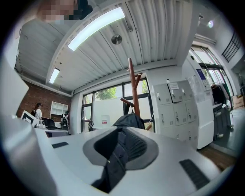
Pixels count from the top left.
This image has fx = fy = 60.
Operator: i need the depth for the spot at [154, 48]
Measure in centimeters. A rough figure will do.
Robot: roughly 129 cm
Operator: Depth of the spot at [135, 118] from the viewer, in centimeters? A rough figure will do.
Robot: roughly 24 cm
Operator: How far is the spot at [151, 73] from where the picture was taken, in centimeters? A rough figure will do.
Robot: roughly 178 cm
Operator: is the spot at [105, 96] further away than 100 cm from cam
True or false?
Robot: true
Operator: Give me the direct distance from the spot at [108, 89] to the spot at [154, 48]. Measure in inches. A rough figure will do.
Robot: roughly 92 in
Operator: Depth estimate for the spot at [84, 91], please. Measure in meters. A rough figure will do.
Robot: roughly 2.88 m
